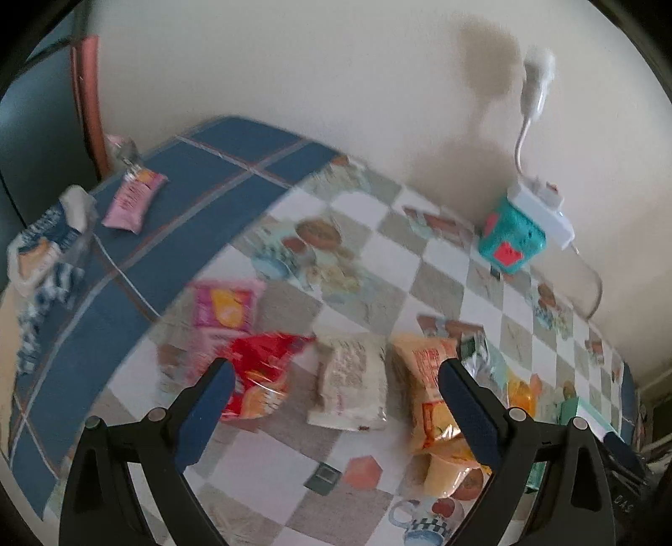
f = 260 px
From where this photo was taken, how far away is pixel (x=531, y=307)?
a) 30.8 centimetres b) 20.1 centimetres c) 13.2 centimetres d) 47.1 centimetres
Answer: a) 30.8 centimetres
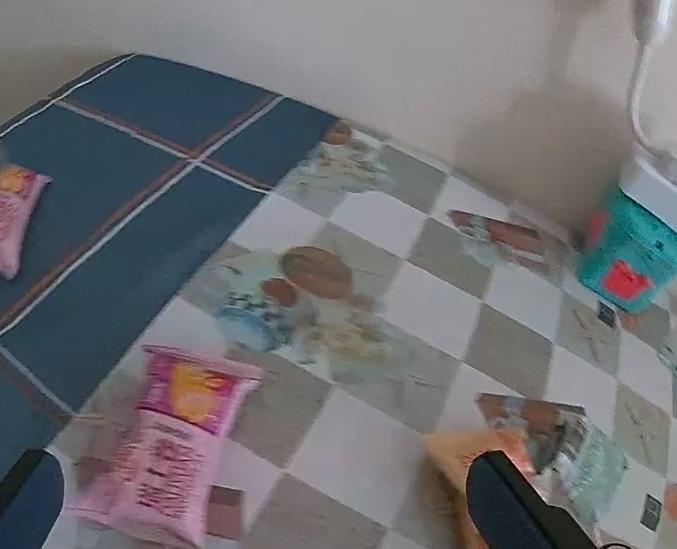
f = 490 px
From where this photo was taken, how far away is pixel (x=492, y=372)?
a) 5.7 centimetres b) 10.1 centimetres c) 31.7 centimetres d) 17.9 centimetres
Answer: c) 31.7 centimetres
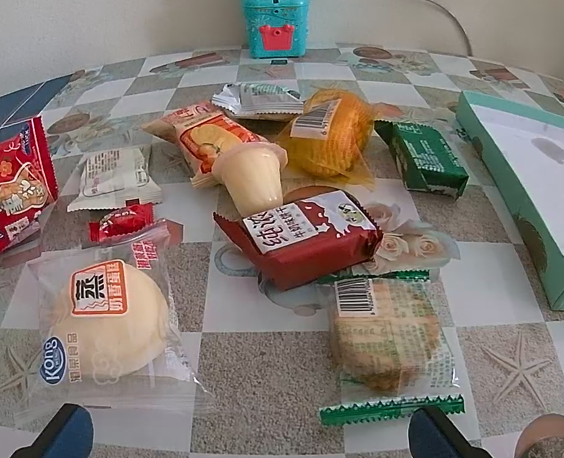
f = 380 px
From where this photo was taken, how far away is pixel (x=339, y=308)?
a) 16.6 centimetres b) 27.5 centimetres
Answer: a) 16.6 centimetres
